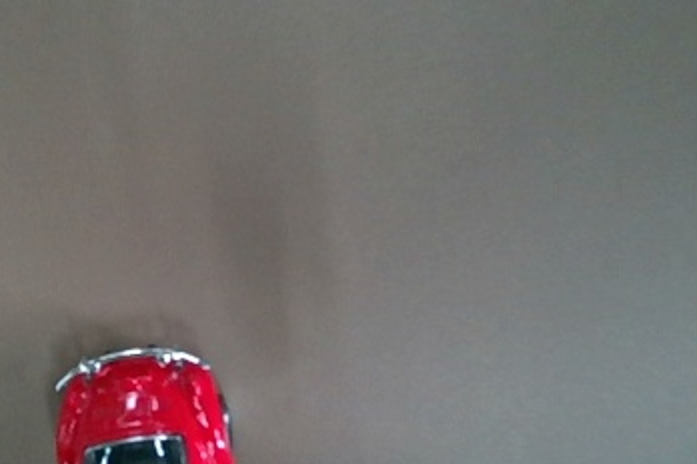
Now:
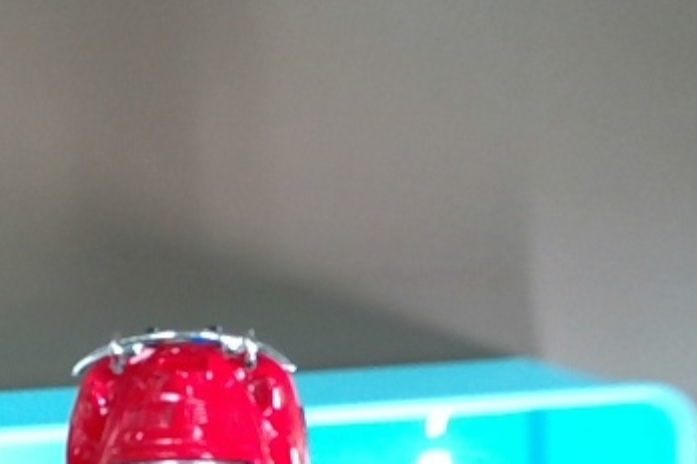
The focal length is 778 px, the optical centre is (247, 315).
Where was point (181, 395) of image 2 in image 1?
moved
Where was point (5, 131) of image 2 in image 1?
[231, 412]
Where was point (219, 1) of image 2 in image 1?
[554, 191]
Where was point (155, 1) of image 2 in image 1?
[454, 199]
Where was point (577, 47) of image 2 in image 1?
out of view
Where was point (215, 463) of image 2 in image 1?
moved
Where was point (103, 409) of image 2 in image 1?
moved
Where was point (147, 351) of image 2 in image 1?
moved
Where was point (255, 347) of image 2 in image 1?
moved
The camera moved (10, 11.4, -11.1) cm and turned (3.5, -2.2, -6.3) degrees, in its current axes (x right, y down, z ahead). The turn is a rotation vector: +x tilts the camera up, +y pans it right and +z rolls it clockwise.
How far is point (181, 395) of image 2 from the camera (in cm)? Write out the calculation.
Match in image 1: it moved, so can't triangulate
Depth by eye ≈ 13.7 cm
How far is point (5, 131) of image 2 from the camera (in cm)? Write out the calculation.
Match in image 1: (231, 412)
Lens distortion: small
Without the rotation = (231, 412) rotated by (-3.5, 2.2, 6.3) degrees = (248, 460)
Shift in y = 460 − 131 = 329 px
Pixels from centre = 460 − 315 = 145 px
Depth = (focal length × move down − pixels from centre × move ahead) / shift = (778 × 11.4 − 145 × (-11.1)) / 329 = (8869.2 − (-1609.5)) / 329 = 10478.7 / 329 = 31.9 cm
